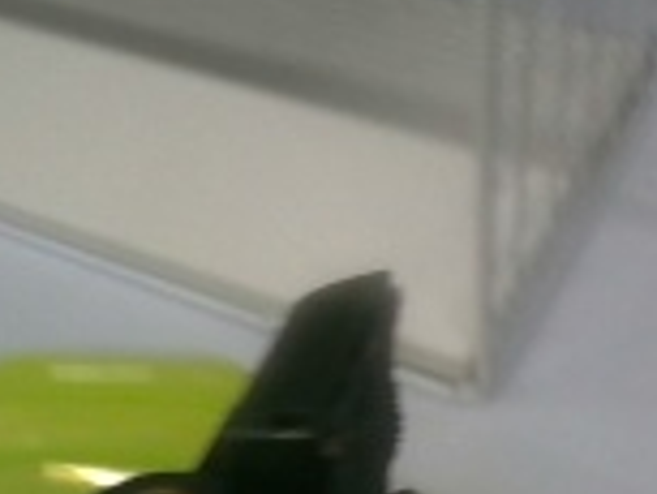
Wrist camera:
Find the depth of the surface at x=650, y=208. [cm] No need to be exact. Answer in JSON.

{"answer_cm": 28}

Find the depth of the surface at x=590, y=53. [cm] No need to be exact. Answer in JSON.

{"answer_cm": 32}

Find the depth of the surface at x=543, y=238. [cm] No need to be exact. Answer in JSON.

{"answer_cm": 25}

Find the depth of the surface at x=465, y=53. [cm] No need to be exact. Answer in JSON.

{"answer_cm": 32}

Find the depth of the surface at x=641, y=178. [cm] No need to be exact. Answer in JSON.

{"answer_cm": 29}

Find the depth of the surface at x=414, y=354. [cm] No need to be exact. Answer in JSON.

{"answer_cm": 23}

